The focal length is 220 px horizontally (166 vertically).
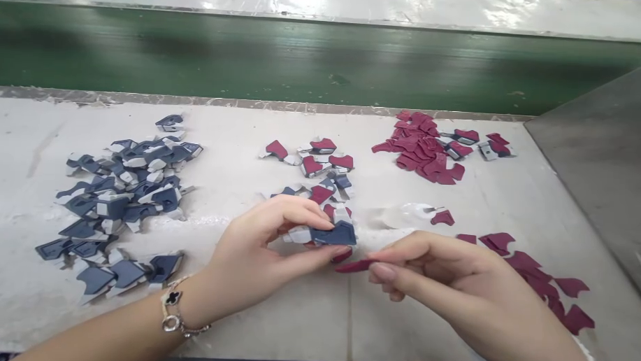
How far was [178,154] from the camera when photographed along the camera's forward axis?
0.27 m

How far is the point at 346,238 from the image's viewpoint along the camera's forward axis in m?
0.20

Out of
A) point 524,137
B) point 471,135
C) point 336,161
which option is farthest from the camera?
point 524,137

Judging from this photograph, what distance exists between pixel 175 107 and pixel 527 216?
58.7cm

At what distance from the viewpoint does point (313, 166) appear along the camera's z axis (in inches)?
12.36

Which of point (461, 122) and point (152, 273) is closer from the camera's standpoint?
point (152, 273)

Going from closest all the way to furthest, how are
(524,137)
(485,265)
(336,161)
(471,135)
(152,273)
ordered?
(485,265), (152,273), (336,161), (471,135), (524,137)

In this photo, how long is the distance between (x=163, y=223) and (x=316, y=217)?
21.7 cm

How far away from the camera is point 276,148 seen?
0.31m

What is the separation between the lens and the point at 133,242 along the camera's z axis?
25.4 centimetres

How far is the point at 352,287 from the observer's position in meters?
0.28

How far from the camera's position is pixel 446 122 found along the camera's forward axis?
1.352ft

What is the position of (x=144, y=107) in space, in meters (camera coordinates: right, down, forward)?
(-0.304, -0.166, 0.319)

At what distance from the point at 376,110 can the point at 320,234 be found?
0.33 m

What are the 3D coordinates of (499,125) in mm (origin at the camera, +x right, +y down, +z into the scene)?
(320, -136, 432)

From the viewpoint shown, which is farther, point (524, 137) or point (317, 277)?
point (524, 137)

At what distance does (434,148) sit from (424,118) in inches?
3.15

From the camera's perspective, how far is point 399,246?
0.18 meters

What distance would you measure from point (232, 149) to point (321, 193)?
0.16 metres

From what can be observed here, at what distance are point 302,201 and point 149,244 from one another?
0.718 feet

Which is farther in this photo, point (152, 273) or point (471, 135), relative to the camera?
point (471, 135)

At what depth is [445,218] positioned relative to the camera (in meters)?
0.34

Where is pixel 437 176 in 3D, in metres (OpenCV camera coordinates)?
(0.172, -0.011, 0.362)
